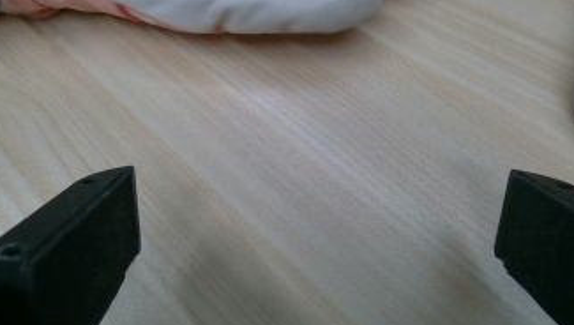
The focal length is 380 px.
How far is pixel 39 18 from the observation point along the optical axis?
15.5 centimetres

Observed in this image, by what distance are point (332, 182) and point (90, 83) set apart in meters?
0.096

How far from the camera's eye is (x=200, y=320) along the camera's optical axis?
0.344 ft

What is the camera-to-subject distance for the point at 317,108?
0.429 ft

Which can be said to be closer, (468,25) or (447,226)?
(447,226)

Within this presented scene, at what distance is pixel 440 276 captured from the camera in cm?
10.7

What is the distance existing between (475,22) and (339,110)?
0.214 feet

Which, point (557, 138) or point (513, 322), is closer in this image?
point (513, 322)

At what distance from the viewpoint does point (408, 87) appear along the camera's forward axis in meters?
0.133

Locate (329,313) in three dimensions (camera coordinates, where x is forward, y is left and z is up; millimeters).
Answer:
(104, -11, -41)

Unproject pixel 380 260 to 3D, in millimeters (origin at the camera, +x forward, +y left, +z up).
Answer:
(109, -26, -28)

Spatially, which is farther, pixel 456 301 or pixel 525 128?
pixel 525 128

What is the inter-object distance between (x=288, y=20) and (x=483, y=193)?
0.082m

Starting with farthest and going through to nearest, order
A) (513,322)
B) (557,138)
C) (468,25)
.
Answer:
(468,25)
(557,138)
(513,322)

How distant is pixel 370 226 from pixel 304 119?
0.136 ft

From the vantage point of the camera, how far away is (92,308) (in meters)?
0.070

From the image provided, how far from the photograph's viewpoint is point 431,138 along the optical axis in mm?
124

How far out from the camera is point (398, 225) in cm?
11.3

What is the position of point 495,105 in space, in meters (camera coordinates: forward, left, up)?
(0.129, -0.070, 0.019)

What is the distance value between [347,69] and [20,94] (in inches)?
4.77

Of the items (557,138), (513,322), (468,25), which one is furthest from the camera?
(468,25)

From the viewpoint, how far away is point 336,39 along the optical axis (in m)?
0.143

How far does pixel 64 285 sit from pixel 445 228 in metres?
0.097
